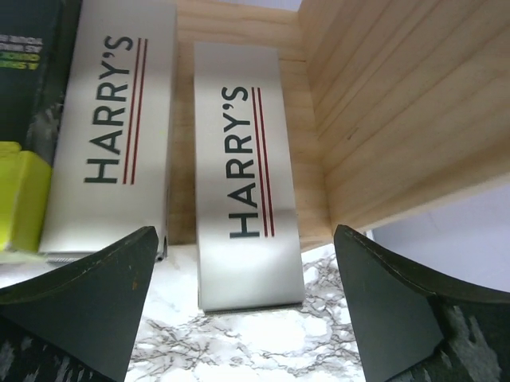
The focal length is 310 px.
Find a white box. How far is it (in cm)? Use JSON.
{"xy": [108, 191], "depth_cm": 16.0}
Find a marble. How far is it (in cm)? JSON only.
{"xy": [305, 342], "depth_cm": 39.8}
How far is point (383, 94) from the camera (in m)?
0.159
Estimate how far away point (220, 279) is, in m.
0.159
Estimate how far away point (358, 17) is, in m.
0.179
